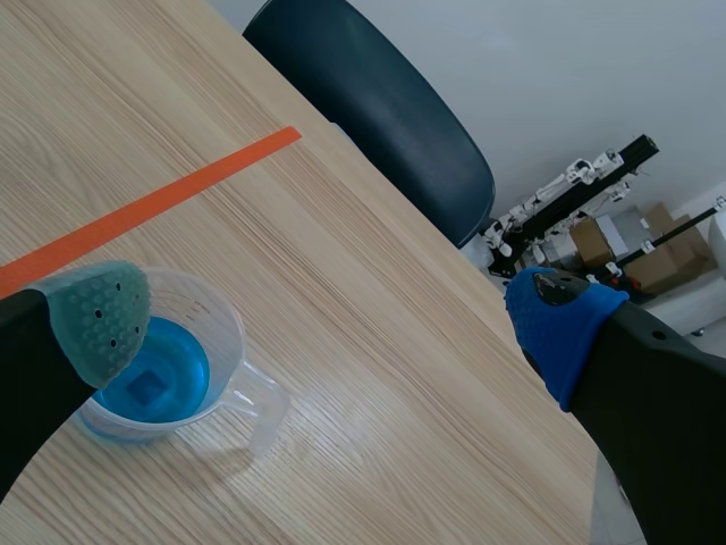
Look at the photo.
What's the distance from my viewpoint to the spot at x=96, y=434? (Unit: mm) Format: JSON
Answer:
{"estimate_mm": 272}
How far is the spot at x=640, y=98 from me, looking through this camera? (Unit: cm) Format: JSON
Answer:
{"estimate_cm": 143.5}
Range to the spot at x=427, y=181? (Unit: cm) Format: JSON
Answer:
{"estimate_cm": 59.8}
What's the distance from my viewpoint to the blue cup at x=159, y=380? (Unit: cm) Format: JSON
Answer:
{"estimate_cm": 29.0}
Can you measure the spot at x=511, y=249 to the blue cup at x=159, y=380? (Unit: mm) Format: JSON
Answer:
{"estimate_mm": 1767}
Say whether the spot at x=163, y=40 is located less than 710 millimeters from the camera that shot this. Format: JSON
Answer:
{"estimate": true}
